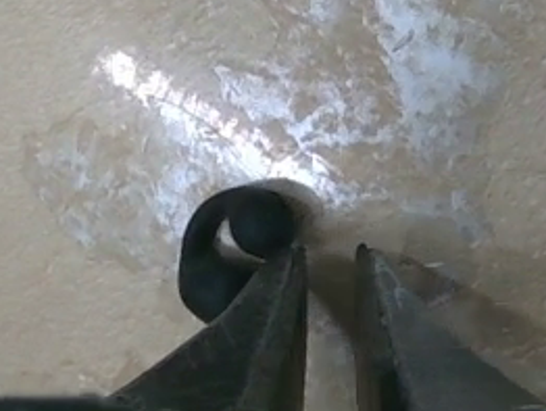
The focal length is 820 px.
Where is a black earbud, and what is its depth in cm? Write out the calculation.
Location: (263, 222)
Opposite edges: (180, 289), (277, 194)
Size in the image = sqrt((277 - 180)^2 + (289 - 194)^2) = 136 px
True size ≈ 2.6 cm
Depth = focal length * true size / size in the image = 820 * 2.6 / 136 = 15.7 cm
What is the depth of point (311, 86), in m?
0.152
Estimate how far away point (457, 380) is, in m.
0.086
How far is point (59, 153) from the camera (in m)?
0.171
